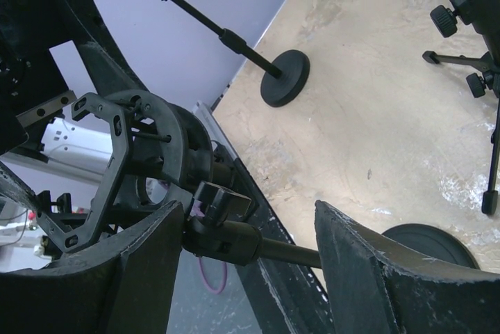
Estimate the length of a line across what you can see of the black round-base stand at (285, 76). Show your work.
Real span ~ 10.6 cm
Endpoints: (268, 104), (301, 52)
Span in the image = sqrt((301 - 268)**2 + (104 - 52)**2) = 62 px
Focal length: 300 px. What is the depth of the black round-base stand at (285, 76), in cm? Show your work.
Depth = focal length * real span / span in the image = 300 * 10.6 / 62 = 51.3 cm
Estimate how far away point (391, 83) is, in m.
0.39
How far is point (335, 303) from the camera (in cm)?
11.6
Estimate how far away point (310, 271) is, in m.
0.40
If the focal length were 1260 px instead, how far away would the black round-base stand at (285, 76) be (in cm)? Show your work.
Depth = focal length * real span / span in the image = 1260 * 10.6 / 62 = 215.4 cm
